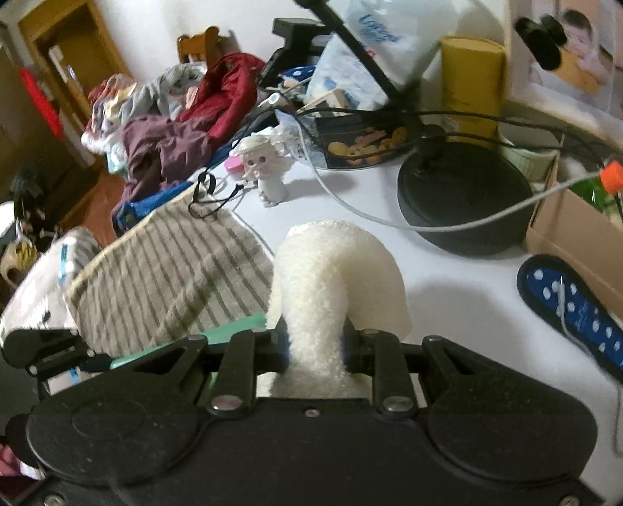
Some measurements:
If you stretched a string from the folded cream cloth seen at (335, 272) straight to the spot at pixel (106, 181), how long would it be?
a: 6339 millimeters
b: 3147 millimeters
b

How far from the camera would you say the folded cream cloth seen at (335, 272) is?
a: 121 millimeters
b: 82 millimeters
a

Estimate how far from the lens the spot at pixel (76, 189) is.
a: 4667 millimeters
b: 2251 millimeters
b

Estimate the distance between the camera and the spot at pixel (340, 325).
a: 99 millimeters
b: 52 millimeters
a

